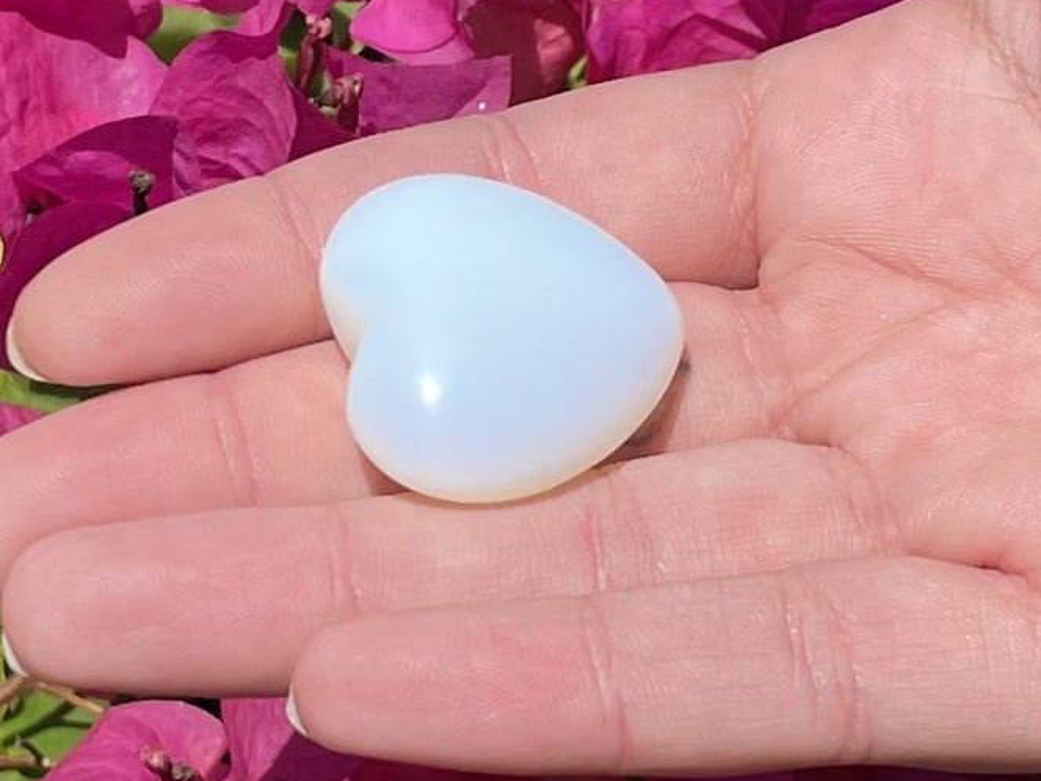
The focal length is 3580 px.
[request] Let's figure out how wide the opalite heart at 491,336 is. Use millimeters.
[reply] roughly 34mm
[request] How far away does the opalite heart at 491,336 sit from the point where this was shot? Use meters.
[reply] roughly 0.334m
